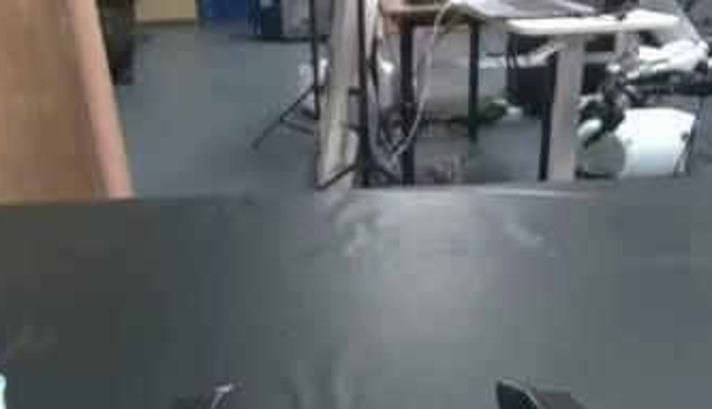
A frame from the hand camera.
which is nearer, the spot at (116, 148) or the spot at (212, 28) It looks like the spot at (116, 148) is nearer.
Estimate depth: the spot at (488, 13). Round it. Depth: 1.7m.
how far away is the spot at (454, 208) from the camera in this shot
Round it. It's 0.6m away.
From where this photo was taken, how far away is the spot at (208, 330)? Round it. About 0.5m from the camera.
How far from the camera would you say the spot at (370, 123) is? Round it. I'd estimate 2.5m.
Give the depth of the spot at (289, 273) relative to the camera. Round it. 0.5m from the camera.
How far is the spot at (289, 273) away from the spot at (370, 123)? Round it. approx 2.1m
